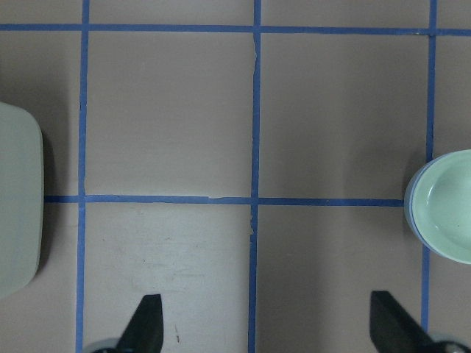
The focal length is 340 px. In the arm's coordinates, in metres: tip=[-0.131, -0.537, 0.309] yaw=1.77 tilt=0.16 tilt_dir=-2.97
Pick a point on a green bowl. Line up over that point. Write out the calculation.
Green bowl: pixel (437, 200)
Spot straight below the gripper: (247, 229)
Error right in the picture: about 0.258 m
Error up in the picture: about 0.036 m
Picture right, in the arm's axes = (cos(yaw), sin(yaw)) = (cos(1.77), sin(1.77)) = (-0.198, 0.980)
Picture up, in the arm's axes = (-sin(yaw), cos(yaw)) = (-0.980, -0.198)
Move = error right * picture right + error up * picture up = 0.258 * (-0.198, 0.980) + 0.036 * (-0.980, -0.198) = (-0.086, 0.246) m
Target = tip + move = (-0.131, -0.537) + (-0.086, 0.246) = (-0.217, -0.291) m
Distance to move = sqrt((-0.086)^2 + 0.246^2) = 0.261 m
Lined up already (within 0.02 m)? 0.261 >= 0.02, so no
